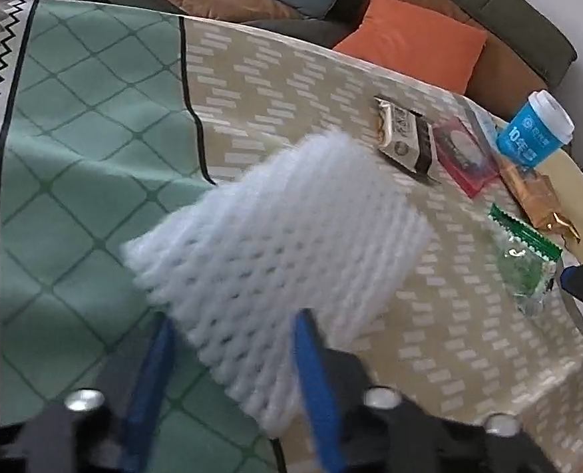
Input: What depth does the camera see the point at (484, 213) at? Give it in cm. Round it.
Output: Measured from the camera, the point at (484, 213) is 27 cm away.
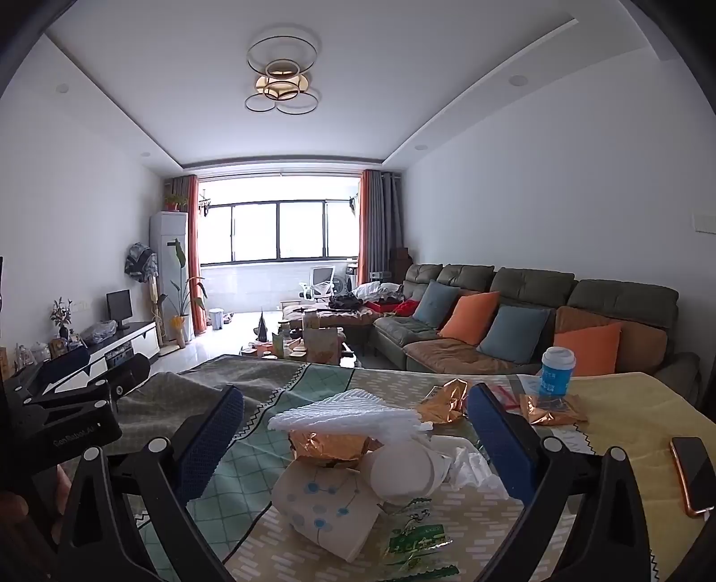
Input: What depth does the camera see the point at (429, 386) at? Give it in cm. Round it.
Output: Measured from the camera, the point at (429, 386) is 42 cm away.
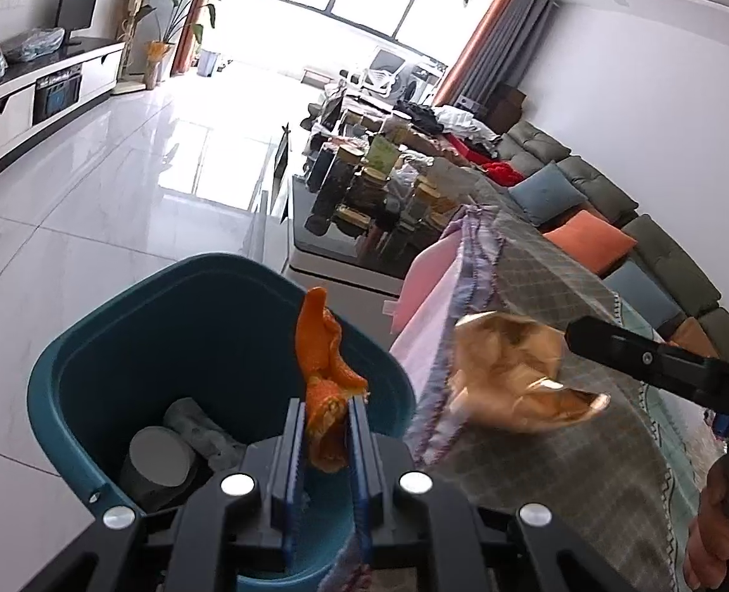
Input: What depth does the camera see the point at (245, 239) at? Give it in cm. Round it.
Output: Measured from the camera, the point at (245, 239) is 143 cm away.
